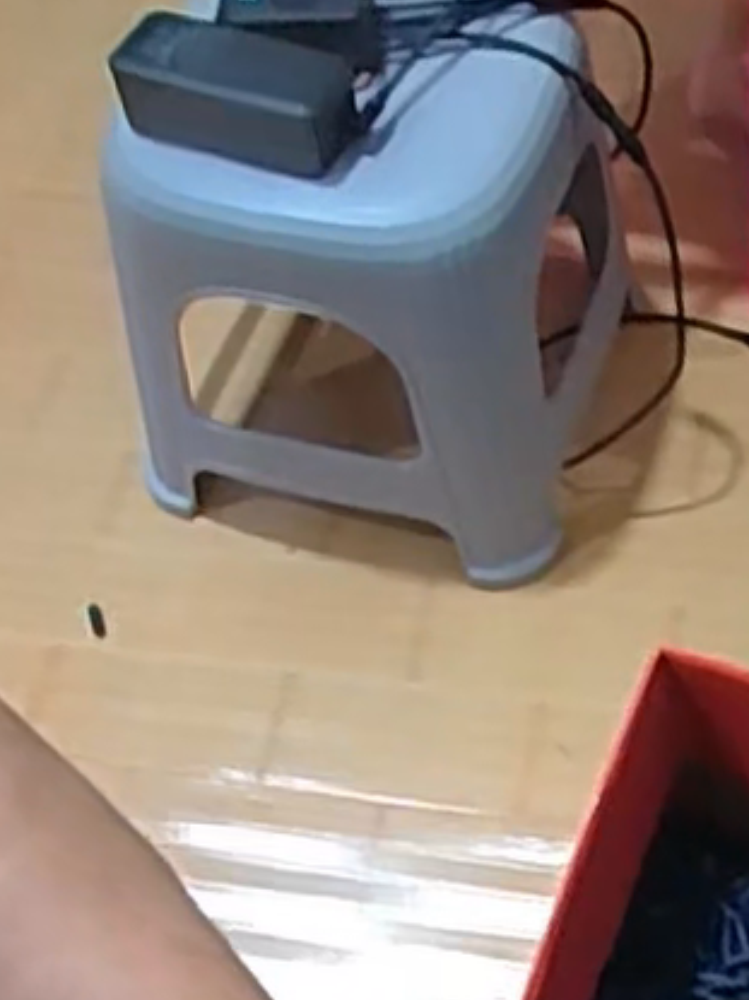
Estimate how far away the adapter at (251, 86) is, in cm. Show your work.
Endpoints: (109, 59), (361, 126)
Actual size: about 14.4 cm
Apparent size = sqrt((361 - 109)^2 + (126 - 59)^2) = 261 px
Focal length: about 1520 px
Distance from the camera = focal length * actual size / apparent size = 1520 * 14.4 / 261 = 83.9 cm
